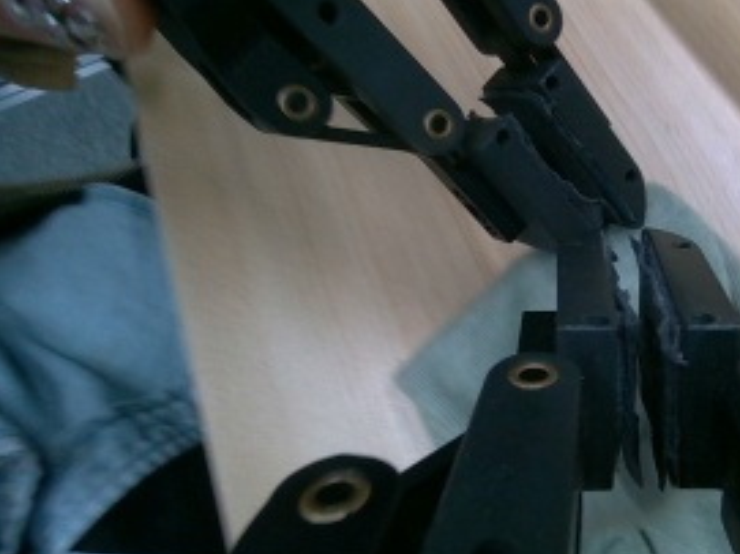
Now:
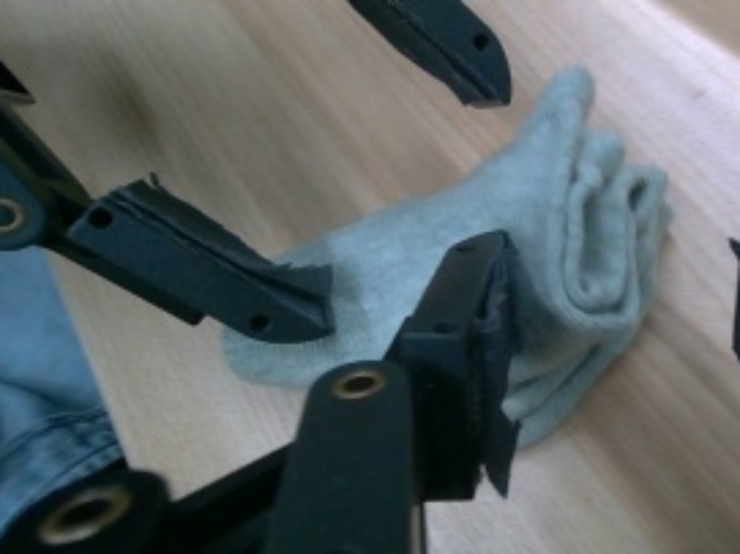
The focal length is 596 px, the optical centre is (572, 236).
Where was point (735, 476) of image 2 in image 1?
out of view
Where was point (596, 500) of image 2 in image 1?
out of view
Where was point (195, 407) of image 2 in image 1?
hidden
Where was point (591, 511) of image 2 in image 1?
out of view
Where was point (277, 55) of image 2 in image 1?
hidden
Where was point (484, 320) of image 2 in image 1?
on the gripper
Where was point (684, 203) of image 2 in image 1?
out of view
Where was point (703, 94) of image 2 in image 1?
out of view
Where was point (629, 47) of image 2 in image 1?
out of view
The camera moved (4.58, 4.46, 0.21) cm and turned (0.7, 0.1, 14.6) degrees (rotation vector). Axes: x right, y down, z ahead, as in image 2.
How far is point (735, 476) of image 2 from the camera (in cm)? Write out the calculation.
Same point in image 1: out of view, so can't triangulate
Estimated depth ~ 11.3 cm
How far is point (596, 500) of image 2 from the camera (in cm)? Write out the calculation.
Same point in image 1: out of view, so can't triangulate
Estimated depth ~ 11.6 cm
